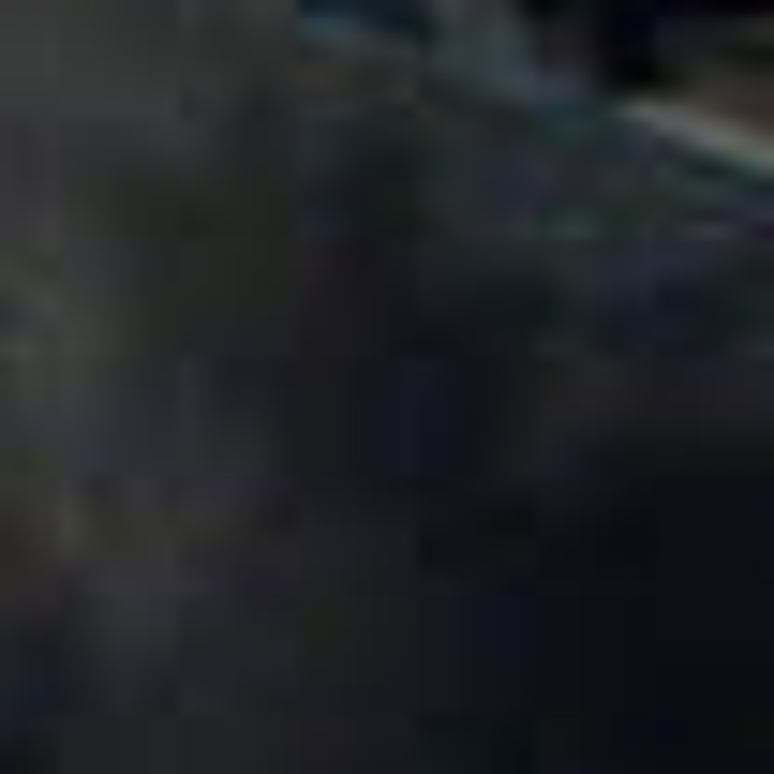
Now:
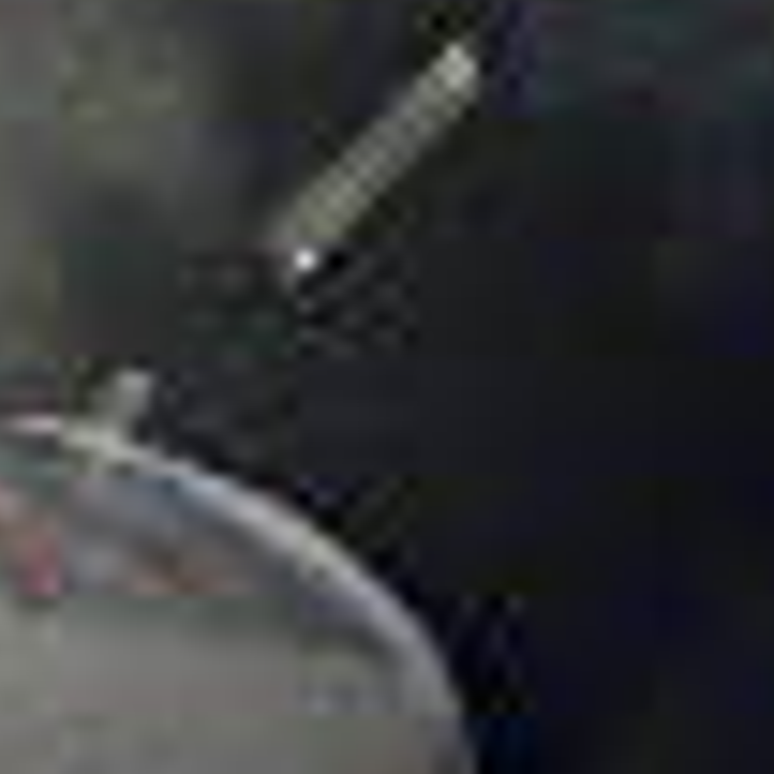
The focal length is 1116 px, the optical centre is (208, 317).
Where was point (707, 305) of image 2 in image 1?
[92, 461]
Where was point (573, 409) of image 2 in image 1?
[1, 550]
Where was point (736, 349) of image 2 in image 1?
[110, 493]
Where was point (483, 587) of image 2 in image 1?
out of view
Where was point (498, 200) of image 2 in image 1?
out of view
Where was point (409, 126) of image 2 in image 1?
out of view
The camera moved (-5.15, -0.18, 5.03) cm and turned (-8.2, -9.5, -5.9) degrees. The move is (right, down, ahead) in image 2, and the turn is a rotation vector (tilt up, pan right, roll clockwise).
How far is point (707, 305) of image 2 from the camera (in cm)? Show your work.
Same point in image 1: (92, 461)
Lens distortion: too large to triangulate
Depth ≈ 13.2 cm
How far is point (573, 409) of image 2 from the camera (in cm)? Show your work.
Same point in image 1: (1, 550)
Lens distortion: too large to triangulate
Depth ≈ 13.5 cm
